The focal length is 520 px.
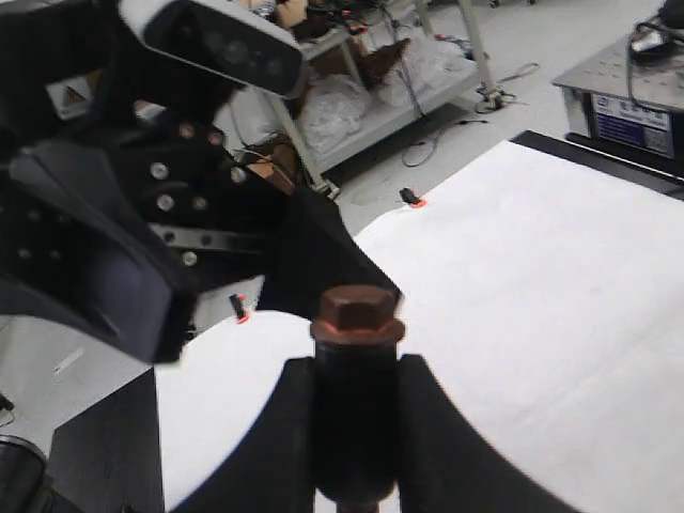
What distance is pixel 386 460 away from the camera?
102 millimetres

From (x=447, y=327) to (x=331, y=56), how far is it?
2.538m

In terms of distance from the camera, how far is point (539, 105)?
2325 mm

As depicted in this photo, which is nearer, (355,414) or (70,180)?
(355,414)

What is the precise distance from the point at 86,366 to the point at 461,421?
2736 millimetres

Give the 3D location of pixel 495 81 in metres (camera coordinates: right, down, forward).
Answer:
(0.748, -0.781, 2.701)

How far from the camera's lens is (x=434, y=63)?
2.561 meters

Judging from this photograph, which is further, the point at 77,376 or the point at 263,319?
the point at 77,376

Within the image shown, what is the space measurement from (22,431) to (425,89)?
92.73 inches

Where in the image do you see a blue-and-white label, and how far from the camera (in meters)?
[631,111], 0.650 meters

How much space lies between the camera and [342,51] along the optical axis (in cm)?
281.3

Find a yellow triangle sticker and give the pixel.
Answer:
(71, 98)

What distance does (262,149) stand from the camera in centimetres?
266.4

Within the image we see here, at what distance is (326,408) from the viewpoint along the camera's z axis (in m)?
0.103

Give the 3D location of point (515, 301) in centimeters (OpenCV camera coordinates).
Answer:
(16.9, 6.8, 53.5)

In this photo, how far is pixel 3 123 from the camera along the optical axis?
6.59 inches

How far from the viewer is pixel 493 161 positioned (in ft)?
2.487

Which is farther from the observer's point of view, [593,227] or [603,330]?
[593,227]

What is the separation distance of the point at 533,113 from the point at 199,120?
2.304m
